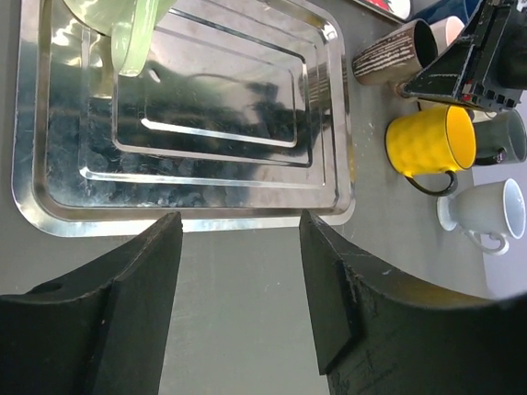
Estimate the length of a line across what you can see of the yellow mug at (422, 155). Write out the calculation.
Physical size ~ 11.1 cm
Endpoints: (391, 163), (475, 143)
Apparent size = sqrt((475 - 391)**2 + (163 - 143)**2) = 86 px
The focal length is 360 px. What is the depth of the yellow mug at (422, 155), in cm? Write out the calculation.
Depth = focal length * physical size / apparent size = 360 * 11.1 / 86 = 46.5 cm
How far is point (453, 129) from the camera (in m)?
0.460
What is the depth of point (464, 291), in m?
0.594
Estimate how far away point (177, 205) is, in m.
0.296
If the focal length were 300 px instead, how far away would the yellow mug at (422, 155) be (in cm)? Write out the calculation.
Depth = focal length * physical size / apparent size = 300 * 11.1 / 86 = 38.7 cm
